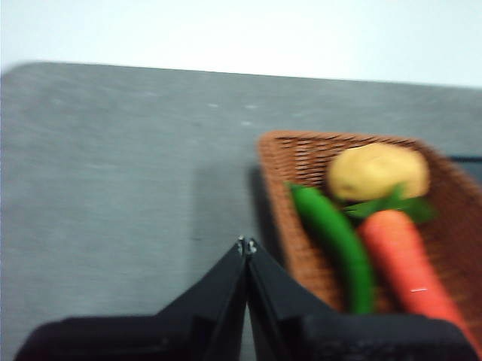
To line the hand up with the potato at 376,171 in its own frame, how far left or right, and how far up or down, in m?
right 0.121, down 0.031
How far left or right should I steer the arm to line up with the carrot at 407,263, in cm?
right 11.7
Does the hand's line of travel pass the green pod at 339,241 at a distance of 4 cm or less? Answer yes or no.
No
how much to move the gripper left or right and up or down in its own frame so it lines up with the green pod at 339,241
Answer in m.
right 0.072, down 0.065
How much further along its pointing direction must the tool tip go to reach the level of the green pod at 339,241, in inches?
4.6
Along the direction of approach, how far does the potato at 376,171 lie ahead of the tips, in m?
0.185
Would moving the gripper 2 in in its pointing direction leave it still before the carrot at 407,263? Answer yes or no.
Yes
